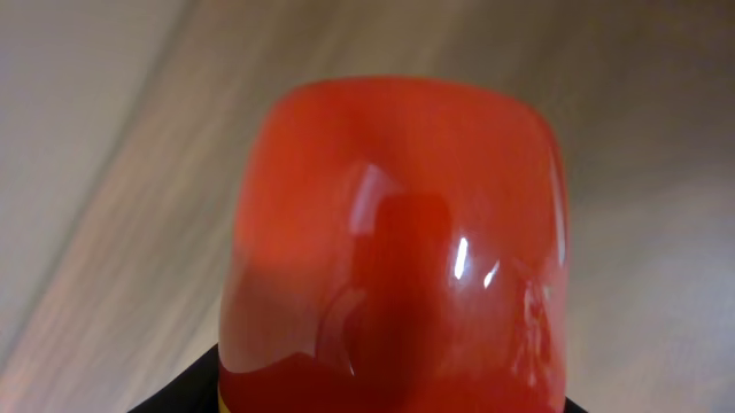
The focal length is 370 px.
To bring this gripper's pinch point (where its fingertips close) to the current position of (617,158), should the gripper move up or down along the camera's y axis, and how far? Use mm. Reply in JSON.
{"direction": "up", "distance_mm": 60}

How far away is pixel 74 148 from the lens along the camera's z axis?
0.844 ft

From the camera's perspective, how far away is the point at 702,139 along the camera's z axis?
0.639 feet

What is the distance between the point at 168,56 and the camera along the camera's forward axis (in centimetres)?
28.1

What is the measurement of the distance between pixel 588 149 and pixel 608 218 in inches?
1.55

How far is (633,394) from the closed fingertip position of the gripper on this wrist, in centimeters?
16.7

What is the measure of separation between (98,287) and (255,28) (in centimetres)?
21.6

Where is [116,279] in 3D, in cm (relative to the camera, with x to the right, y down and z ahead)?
(-17.2, 5.1, 25.6)

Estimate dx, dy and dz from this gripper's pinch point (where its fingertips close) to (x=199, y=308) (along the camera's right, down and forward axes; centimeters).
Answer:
(-10.6, 3.1, 14.4)

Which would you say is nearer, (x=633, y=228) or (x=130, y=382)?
(x=633, y=228)

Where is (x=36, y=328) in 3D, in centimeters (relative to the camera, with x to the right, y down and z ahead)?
(-23.4, 8.8, 26.3)

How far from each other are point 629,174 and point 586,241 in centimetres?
4.4

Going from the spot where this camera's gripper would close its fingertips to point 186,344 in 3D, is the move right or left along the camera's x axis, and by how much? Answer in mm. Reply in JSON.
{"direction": "left", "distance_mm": 113}

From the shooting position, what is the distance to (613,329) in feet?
0.612

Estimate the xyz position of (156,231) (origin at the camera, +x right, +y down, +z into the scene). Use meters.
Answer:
(-0.143, 0.018, 0.256)

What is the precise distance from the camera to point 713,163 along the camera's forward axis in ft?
0.629

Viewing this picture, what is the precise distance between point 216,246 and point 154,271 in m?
0.049

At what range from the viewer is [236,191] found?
0.816 ft

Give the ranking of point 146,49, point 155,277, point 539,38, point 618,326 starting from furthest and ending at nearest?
point 146,49
point 155,277
point 539,38
point 618,326

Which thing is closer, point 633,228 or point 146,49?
point 633,228

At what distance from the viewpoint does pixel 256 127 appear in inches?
10.00

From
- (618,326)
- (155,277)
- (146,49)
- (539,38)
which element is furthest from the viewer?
(146,49)

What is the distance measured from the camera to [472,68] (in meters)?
0.229

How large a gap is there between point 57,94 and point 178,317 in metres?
0.175

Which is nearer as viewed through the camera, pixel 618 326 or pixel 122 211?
pixel 618 326

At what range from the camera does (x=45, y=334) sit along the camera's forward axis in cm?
26.1

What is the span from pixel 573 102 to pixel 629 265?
0.094 m
